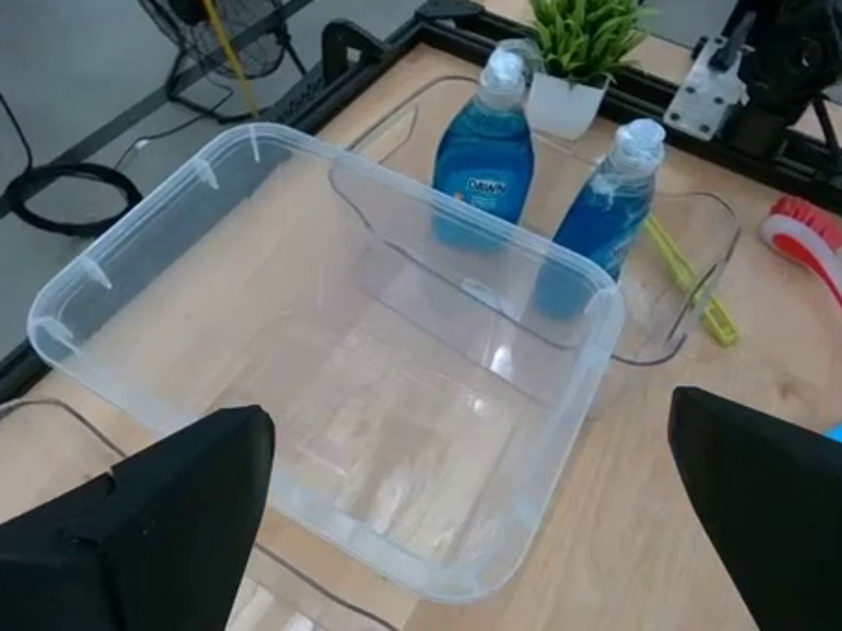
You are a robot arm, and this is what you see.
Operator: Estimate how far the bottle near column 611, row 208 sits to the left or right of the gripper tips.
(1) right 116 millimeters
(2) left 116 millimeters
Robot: (1) right 116 millimeters
